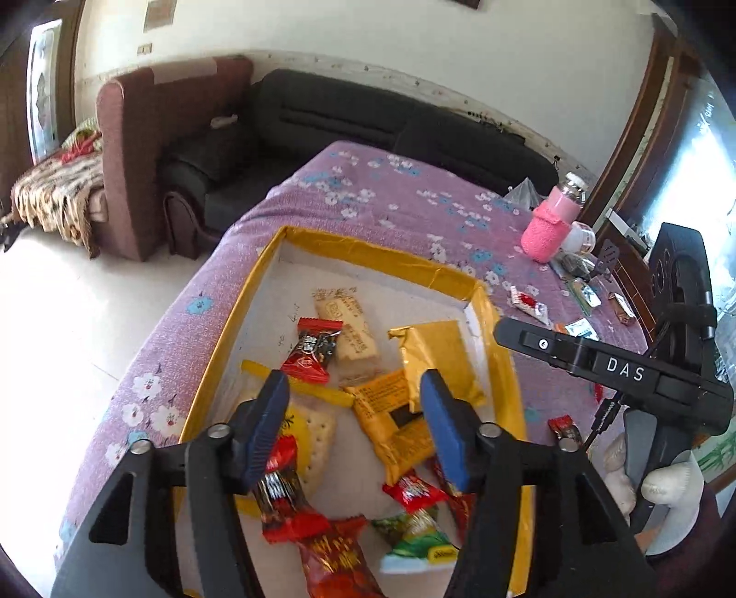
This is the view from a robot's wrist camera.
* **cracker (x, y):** (313, 433)
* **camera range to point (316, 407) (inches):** 7
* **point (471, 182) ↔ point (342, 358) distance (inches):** 57
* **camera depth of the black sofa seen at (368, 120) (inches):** 48
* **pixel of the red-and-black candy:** (313, 352)
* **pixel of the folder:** No folder visible.
